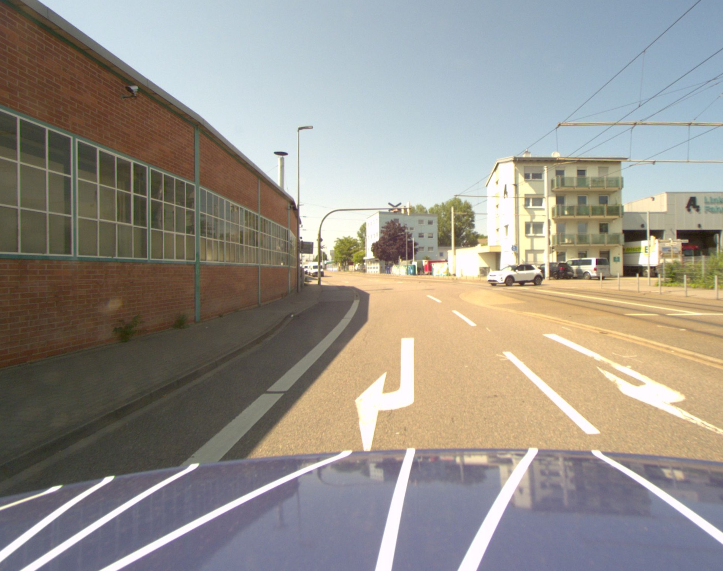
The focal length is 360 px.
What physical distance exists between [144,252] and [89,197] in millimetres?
1352

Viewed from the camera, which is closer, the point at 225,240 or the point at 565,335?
the point at 565,335

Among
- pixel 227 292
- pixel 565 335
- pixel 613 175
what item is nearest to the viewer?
pixel 565 335

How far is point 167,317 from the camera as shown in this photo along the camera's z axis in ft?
29.1

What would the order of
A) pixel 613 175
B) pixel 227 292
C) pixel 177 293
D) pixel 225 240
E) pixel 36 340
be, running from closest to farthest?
pixel 36 340 < pixel 177 293 < pixel 227 292 < pixel 225 240 < pixel 613 175

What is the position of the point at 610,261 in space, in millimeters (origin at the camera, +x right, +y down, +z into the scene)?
(24984, -2385, 32840)

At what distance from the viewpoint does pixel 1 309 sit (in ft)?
18.5

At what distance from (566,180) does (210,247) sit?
3430 cm

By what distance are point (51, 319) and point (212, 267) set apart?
15.3 ft

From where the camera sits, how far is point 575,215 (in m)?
31.7

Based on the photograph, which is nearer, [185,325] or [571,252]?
[185,325]

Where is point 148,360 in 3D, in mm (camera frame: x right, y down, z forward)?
(-3540, 1262, 6836)

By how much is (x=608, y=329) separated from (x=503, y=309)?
180 inches

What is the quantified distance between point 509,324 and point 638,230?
39.1 m

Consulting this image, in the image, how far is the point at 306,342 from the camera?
858 centimetres

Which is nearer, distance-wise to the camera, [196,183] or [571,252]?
[196,183]

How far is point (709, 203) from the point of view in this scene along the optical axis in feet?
103

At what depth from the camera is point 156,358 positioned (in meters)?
7.01

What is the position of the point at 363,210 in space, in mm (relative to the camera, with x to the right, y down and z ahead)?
(433, -6469, 30937)

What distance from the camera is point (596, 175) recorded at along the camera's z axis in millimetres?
32388

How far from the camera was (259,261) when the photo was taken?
14.9 metres

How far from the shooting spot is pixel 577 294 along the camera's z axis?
16756 mm

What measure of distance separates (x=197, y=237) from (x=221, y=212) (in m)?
1.77
